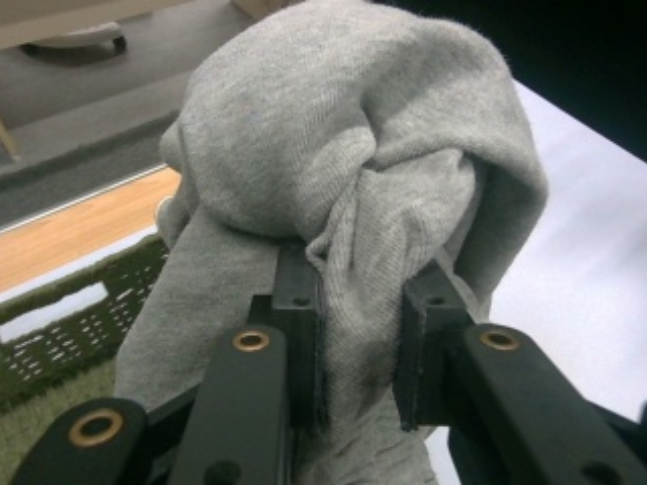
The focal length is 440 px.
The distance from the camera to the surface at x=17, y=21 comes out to 129.4 centimetres.
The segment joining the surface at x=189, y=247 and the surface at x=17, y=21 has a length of 163.7 centimetres.
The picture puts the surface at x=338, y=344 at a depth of 8.5 centimetres.
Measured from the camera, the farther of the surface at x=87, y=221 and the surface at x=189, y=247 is the surface at x=87, y=221.
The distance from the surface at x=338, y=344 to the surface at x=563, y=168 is 63.8 centimetres.
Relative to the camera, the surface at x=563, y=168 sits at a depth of 61.6 centimetres.
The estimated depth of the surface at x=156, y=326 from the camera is 10.1 centimetres.
